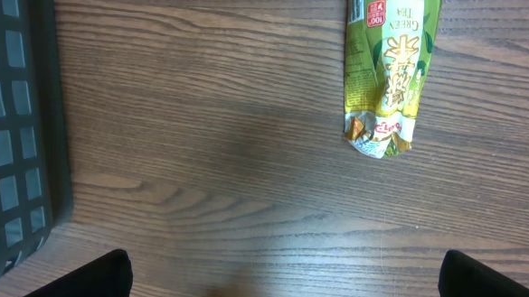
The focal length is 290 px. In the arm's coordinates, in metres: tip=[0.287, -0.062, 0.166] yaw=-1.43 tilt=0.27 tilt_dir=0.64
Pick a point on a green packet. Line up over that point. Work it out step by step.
Green packet: pixel (392, 25)
Where the gripper would land: (305, 158)
Offset right in the image ≈ 0.056 m
Offset up in the image ≈ 0.100 m
Image right, in the arm's axes = (cos(yaw), sin(yaw)) = (cos(-1.43), sin(-1.43)) = (0.140, -0.990)
Image up, in the arm's axes = (-sin(yaw), cos(yaw)) = (0.990, 0.140)
Move = offset right · image right + offset up · image up = 0.056 · (0.140, -0.990) + 0.100 · (0.990, 0.140) = (0.107, -0.041) m
Target = tip + move = (0.287, -0.062) + (0.107, -0.041) = (0.394, -0.103) m
Length of the move = √(0.107² + (-0.041)²) = 0.115 m
Already lined up (within 0.02 m)? 0.115 ≥ 0.02, so no
